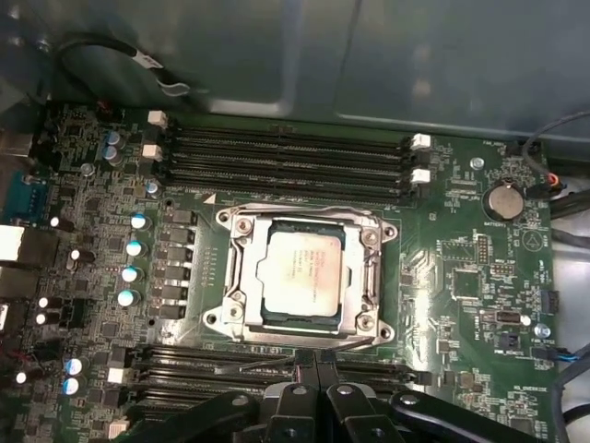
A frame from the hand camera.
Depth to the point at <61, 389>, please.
approx. 18.7 cm
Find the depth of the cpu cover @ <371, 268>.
approx. 20.0 cm
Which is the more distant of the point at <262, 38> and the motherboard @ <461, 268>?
the motherboard @ <461, 268>
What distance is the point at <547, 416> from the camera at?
approx. 19.2 cm
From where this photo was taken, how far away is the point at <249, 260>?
approx. 19.7 cm
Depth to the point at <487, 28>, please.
approx. 13.9 cm
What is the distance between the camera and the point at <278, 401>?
approx. 10.8 cm
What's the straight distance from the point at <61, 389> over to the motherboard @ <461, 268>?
approx. 22.4 cm
